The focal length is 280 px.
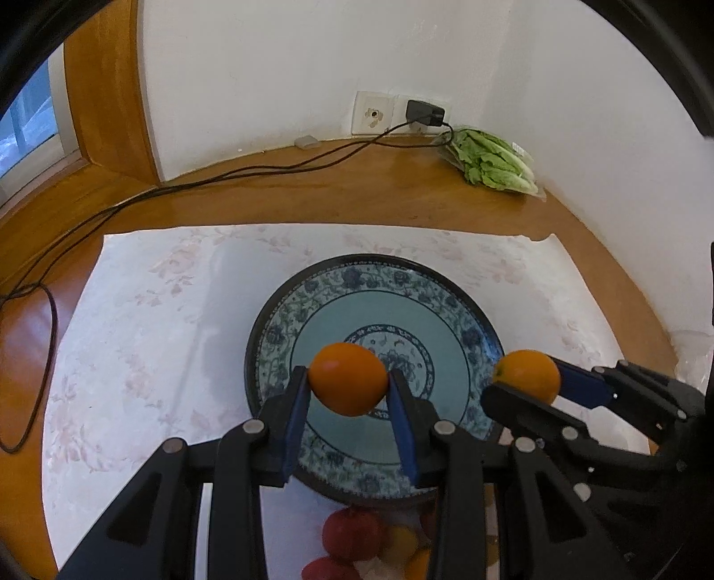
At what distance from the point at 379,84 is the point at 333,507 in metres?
0.570

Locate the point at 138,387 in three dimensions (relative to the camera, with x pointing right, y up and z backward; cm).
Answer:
(-14.2, -5.6, -14.1)

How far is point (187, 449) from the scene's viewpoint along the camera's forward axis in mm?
66

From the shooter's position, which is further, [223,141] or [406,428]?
[223,141]

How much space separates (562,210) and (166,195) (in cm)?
74.5

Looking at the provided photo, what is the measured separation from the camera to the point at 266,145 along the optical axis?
1.206ft

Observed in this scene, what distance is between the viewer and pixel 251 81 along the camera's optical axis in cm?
26.9

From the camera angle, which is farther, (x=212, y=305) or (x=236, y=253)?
(x=236, y=253)

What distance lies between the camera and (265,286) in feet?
0.690

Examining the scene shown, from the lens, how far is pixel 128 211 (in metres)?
0.261

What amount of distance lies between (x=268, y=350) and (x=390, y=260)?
0.382 feet

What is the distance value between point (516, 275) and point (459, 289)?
0.373ft

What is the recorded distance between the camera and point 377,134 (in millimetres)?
449

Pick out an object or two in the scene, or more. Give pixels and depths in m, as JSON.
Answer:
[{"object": "plate", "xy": [312, 285], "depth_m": 0.194}]

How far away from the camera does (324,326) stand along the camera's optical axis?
0.186 meters

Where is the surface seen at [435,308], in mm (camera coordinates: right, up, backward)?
(70, -3, -206)

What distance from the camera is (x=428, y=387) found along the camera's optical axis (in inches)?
6.73

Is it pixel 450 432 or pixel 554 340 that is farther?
pixel 554 340
